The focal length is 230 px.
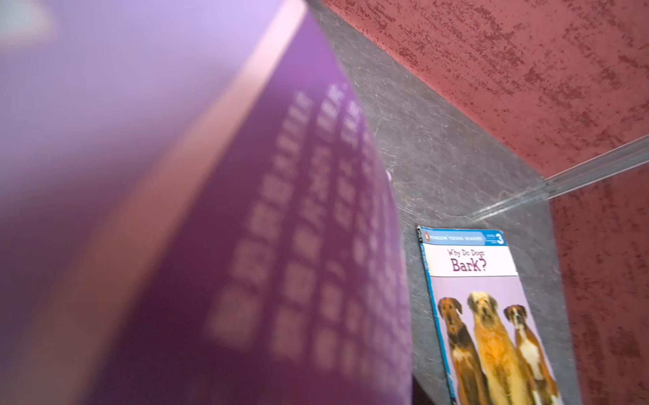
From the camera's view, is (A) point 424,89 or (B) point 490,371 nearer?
(B) point 490,371

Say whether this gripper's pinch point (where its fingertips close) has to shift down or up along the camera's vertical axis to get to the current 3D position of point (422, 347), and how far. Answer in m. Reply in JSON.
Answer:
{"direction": "down", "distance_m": 0.107}

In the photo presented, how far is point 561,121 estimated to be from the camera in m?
0.479

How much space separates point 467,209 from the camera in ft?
1.273

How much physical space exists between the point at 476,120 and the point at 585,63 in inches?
7.06

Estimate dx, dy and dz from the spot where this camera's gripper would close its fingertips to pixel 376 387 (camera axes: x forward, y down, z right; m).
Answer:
(-0.039, -0.007, 0.013)

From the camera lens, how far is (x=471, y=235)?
338mm

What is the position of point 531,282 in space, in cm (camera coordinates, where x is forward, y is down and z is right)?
(37.2, 12.9, 34.6)

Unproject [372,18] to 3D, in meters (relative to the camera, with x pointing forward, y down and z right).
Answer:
(0.494, -0.364, 0.113)

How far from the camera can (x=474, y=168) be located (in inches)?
17.57

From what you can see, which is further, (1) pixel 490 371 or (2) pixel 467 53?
(2) pixel 467 53

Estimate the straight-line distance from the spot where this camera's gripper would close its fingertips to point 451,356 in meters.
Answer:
0.253

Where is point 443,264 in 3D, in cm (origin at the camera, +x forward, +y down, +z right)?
(30.9, 8.4, 16.7)

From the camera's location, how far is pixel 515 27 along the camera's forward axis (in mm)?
412

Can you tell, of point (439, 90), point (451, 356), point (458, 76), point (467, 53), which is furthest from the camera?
point (439, 90)

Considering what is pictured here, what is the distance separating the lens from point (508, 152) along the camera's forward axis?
1.708ft

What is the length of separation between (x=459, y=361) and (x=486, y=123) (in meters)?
0.502

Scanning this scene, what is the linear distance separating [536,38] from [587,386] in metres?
0.551

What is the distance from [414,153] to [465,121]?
0.688ft

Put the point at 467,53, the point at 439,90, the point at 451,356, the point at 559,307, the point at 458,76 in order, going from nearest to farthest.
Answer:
the point at 451,356
the point at 559,307
the point at 467,53
the point at 458,76
the point at 439,90

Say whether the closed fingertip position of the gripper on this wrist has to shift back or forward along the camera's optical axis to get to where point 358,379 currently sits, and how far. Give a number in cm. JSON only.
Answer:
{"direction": "back", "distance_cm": 4.1}

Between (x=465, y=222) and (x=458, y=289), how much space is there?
117mm

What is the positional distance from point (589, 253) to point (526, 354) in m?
0.323

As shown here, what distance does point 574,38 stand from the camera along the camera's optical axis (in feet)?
1.286

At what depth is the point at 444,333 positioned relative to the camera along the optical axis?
0.270 metres

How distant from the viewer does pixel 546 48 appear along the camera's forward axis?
41.4 centimetres
